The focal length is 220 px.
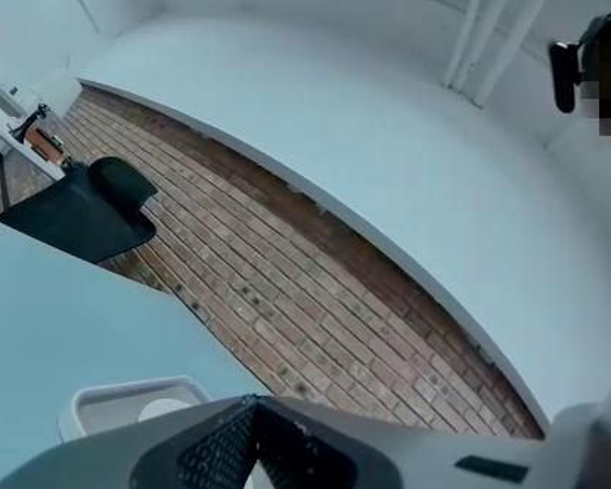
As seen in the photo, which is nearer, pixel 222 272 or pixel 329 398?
pixel 329 398

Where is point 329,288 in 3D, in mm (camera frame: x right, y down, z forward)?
(99, 172, 875)

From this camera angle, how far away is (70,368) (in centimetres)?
12.9

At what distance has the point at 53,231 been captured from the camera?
49.5cm

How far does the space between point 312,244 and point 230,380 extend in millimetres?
614

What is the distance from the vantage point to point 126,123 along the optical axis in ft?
4.093

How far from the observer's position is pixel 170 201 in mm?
981

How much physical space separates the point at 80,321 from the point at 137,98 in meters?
1.750

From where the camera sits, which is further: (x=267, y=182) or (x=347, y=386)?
(x=267, y=182)

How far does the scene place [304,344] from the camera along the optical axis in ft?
2.552

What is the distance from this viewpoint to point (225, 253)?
89.4 centimetres

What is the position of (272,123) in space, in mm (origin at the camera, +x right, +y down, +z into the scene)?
(-140, -587, 1030)

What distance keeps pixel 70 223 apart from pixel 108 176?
259 mm

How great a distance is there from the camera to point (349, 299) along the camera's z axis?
0.865 meters

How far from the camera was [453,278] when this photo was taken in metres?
0.800

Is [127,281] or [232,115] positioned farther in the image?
[232,115]

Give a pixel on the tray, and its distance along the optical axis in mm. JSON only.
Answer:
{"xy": [102, 398], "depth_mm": 123}

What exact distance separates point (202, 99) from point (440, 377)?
5.886 ft
